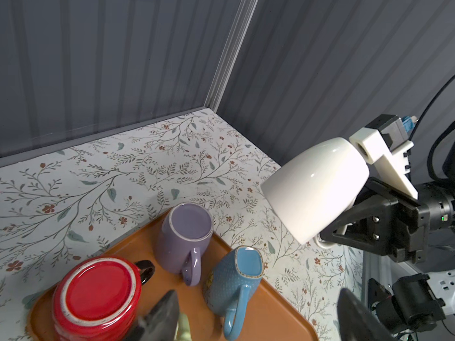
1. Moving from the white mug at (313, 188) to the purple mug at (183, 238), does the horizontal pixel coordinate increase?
No
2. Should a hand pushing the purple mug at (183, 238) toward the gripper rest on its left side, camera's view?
Yes
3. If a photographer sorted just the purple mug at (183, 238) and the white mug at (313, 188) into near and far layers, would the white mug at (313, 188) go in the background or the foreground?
The foreground
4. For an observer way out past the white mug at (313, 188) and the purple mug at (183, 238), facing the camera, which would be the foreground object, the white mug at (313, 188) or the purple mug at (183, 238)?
The purple mug
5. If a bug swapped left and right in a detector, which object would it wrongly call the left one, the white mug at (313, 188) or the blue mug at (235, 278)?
The white mug
